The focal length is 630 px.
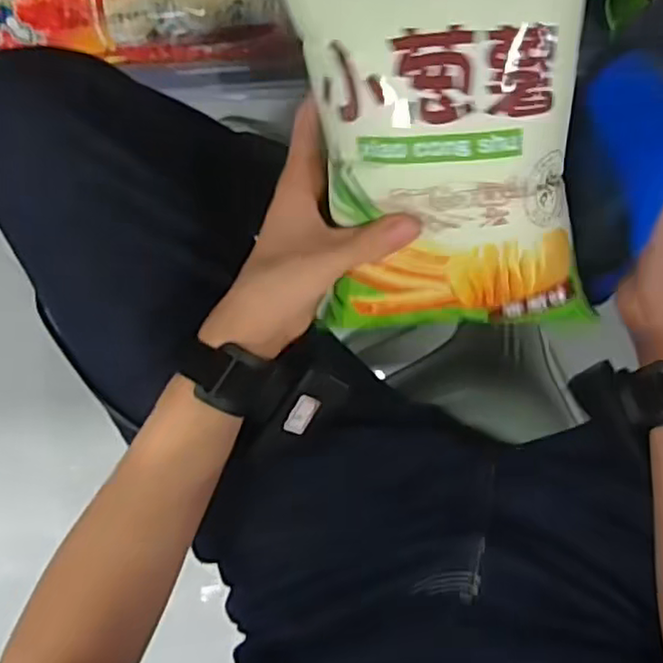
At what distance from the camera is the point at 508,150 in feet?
0.942

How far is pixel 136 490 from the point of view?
37.6 cm

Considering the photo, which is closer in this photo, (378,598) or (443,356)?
(378,598)

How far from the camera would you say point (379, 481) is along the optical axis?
0.453 metres

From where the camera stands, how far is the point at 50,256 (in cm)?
43.5

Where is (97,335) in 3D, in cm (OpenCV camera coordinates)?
(-14.0, 0.1, 43.5)

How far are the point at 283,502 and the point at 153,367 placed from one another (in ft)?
0.399

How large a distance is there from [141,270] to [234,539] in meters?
0.187

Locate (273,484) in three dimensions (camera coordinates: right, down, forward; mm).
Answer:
(-33, 100, 441)

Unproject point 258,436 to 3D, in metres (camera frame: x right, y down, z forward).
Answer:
(-0.039, 0.062, 0.400)

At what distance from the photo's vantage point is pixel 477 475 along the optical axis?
0.438 m

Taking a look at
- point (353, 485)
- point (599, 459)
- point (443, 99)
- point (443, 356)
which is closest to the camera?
point (443, 99)

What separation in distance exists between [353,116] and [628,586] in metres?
0.331

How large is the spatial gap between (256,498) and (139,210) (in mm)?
197

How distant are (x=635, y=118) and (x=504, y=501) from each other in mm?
262

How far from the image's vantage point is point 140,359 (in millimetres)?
421

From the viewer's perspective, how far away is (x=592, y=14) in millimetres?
594

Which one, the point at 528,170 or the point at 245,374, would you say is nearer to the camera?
the point at 528,170

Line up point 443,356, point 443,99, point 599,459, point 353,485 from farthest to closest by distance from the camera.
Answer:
point 443,356
point 353,485
point 599,459
point 443,99

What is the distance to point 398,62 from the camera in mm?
277

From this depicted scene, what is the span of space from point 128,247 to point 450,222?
0.665 ft

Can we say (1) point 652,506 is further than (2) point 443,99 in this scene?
Yes

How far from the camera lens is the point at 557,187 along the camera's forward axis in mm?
314
